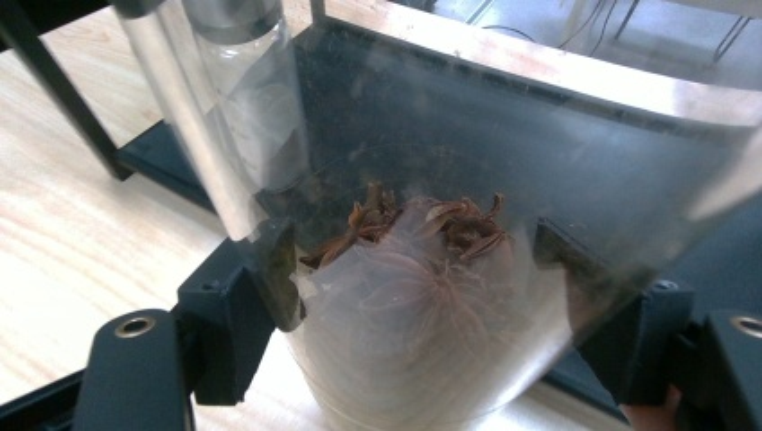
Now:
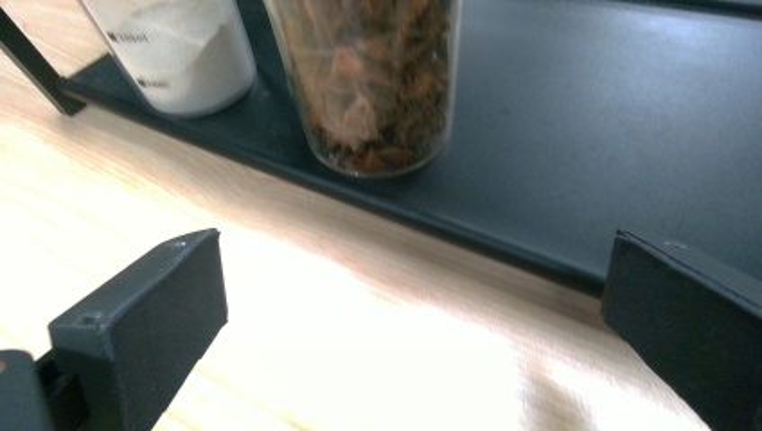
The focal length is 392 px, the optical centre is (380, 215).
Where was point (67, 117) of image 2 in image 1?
[117, 181]
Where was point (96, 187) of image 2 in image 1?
[151, 258]
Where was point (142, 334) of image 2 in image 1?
on the gripper
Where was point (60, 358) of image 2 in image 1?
on the gripper
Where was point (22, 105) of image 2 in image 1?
[73, 164]
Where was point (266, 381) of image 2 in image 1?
out of view
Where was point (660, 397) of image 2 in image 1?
out of view
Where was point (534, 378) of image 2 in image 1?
out of view
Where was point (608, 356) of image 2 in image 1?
out of view
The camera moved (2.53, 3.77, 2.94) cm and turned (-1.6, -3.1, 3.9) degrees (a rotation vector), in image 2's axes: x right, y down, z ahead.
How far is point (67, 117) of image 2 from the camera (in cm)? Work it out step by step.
In image 1: (117, 181)
Lens distortion: small
With the camera's turn undone = (117, 181) rotated by (1.6, 3.1, -3.9) degrees = (144, 188)
Parallax in x = 144 - 67 = 77 px
Pixels from centre = 144 - 380 = -236 px
Depth = (focal length · move right - pixels from centre · move ahead) / parallax = (392 · 2.53 - (-236) · 2.94) / 77 = (991.76 - (-693.84)) / 77 = 1685.6 / 77 = 21.9 cm
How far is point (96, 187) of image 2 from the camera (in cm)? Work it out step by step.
In image 1: (151, 258)
Lens distortion: small
With the camera's turn undone = (151, 258) rotated by (1.6, 3.1, -3.9) degrees = (182, 260)
Parallax in x = 182 - 96 = 86 px
Pixels from centre = 182 - 380 = -198 px
Depth = (focal length · move right - pixels from centre · move ahead) / parallax = (392 · 2.53 - (-198) · 2.94) / 86 = (991.76 - (-582.12)) / 86 = 1573.88 / 86 = 18.3 cm
